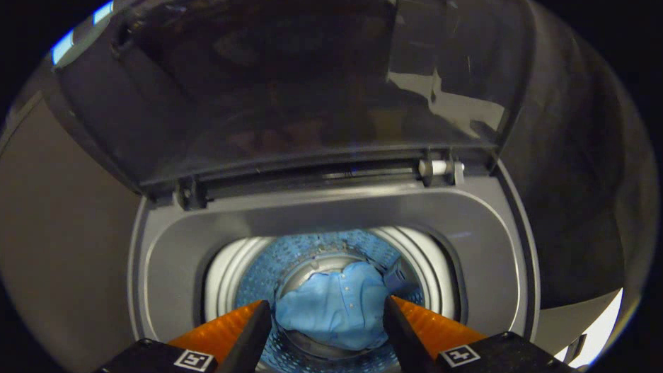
1. closest to cam between the spot at pixel (x=215, y=328) and the spot at pixel (x=334, y=77)? Return JSON.
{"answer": "spot at pixel (x=215, y=328)"}
2. how far away is the top-loading washing machine located at (x=322, y=220) from the spot at pixel (x=334, y=77)
Give it in inches. Return JSON.
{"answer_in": 5.3}
3. Estimate the true distance between the spot at pixel (x=214, y=98) and the spot at pixel (x=182, y=175). Give it in inches. Return JSON.
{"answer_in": 3.7}
4. Depth estimate for the spot at pixel (x=182, y=175), please. Give it in inches. Return JSON.
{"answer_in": 7.1}
5. what depth is the top-loading washing machine located at (x=322, y=220) at
Give it in inches. Return JSON.
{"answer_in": 8.0}
6. Give me the direct distance from the spot at pixel (x=222, y=173) to the spot at pixel (x=353, y=144). Give it in inches. Return JSON.
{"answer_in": 4.4}
7. Going by depth from the camera, is the spot at pixel (x=222, y=173) the nearer one relative to the spot at pixel (x=291, y=115)? Return JSON.
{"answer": false}
8. What distance separates the spot at pixel (x=353, y=144) from the camera? Give it in inches. Return JSON.
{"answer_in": 6.8}
